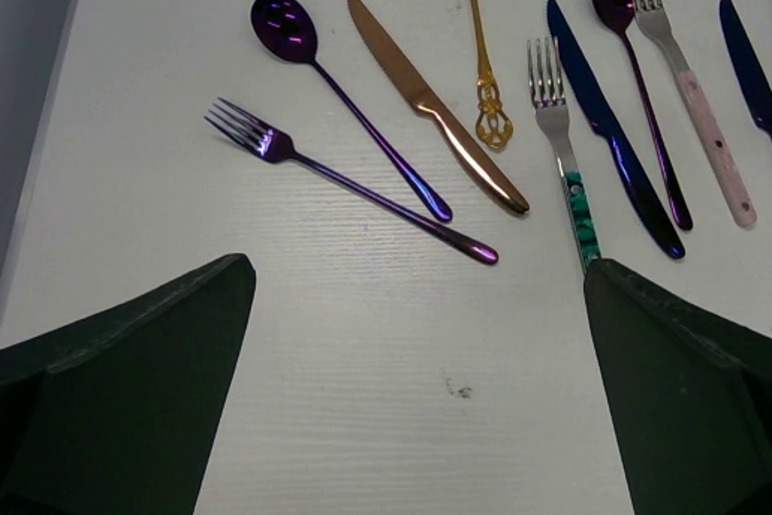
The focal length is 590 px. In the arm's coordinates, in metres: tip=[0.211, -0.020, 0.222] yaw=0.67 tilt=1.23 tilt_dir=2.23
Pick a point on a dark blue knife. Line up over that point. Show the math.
Dark blue knife: at (600, 117)
Spot straight below the gripper: (424, 354)
Offset right in the image ≈ 0.121 m
Offset up in the image ≈ 0.159 m
Image right, in the arm's axes = (cos(yaw), sin(yaw)) = (cos(0.67), sin(0.67)) = (0.784, 0.621)
Image up, in the arm's axes = (-sin(yaw), cos(yaw)) = (-0.621, 0.784)
Move = offset right × image right + offset up × image up = 0.121 × (0.784, 0.621) + 0.159 × (-0.621, 0.784) = (-0.004, 0.200) m
Target = tip + move = (0.211, -0.020) + (-0.004, 0.200) = (0.207, 0.180) m
Length of the move = √((-0.004)² + 0.200²) = 0.200 m
Already lined up (within 0.02 m)? 0.200 ≥ 0.02, so no
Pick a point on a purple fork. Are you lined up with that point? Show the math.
Purple fork: at (234, 122)
Spot straight below the gripper: (424, 354)
Offset right in the image ≈ -0.132 m
Offset up in the image ≈ 0.154 m
Image right, in the arm's axes = (cos(yaw), sin(yaw)) = (cos(0.67), sin(0.67)) = (0.784, 0.621)
Image up, in the arm's axes = (-sin(yaw), cos(yaw)) = (-0.621, 0.784)
Move = offset right × image right + offset up × image up = -0.132 × (0.784, 0.621) + 0.154 × (-0.621, 0.784) = (-0.199, 0.039) m
Target = tip + move = (0.211, -0.020) + (-0.199, 0.039) = (0.012, 0.019) m
Length of the move = √((-0.199)² + 0.039²) = 0.203 m
Lined up (within 0.02 m)? 0.203 ≥ 0.02, so no
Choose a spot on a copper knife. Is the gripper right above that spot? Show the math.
Copper knife: at (410, 84)
Spot straight below the gripper: (424, 354)
Offset right in the image ≈ -0.011 m
Offset up in the image ≈ 0.184 m
Image right, in the arm's axes = (cos(yaw), sin(yaw)) = (cos(0.67), sin(0.67)) = (0.784, 0.621)
Image up, in the arm's axes = (-sin(yaw), cos(yaw)) = (-0.621, 0.784)
Move = offset right × image right + offset up × image up = -0.011 × (0.784, 0.621) + 0.184 × (-0.621, 0.784) = (-0.123, 0.137) m
Target = tip + move = (0.211, -0.020) + (-0.123, 0.137) = (0.088, 0.117) m
Length of the move = √((-0.123)² + 0.137²) = 0.184 m
Lined up (within 0.02 m)? 0.184 ≥ 0.02, so no
